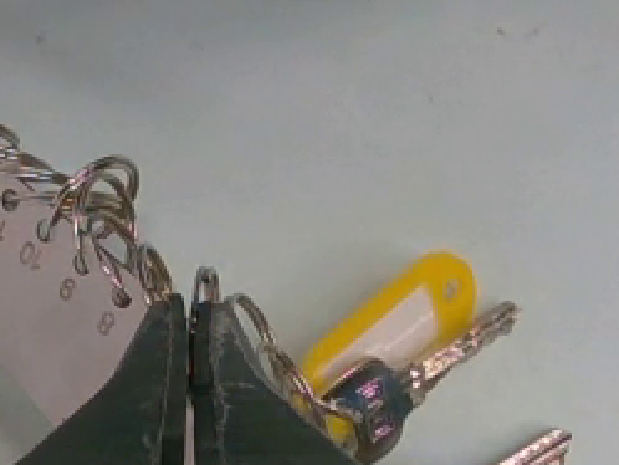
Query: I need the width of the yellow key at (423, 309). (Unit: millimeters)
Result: 15
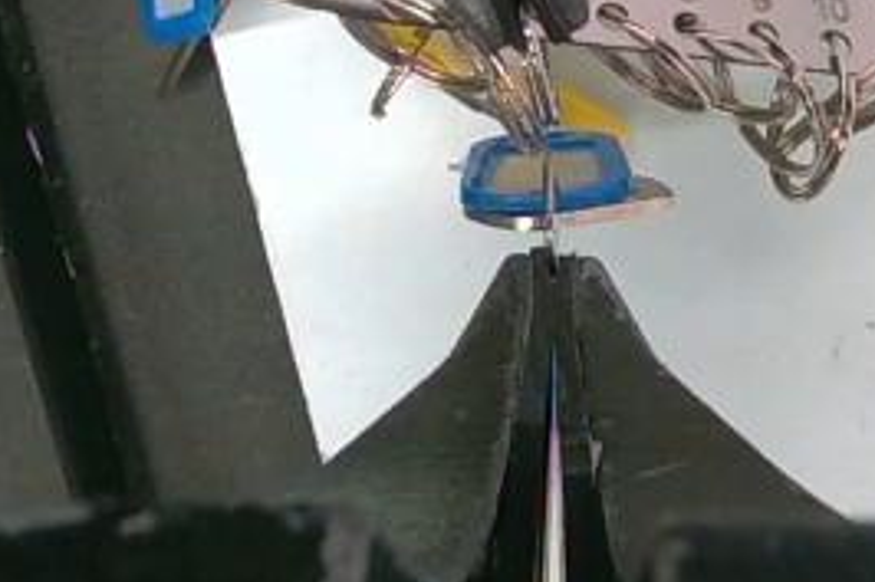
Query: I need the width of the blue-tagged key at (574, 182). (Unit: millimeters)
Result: 12
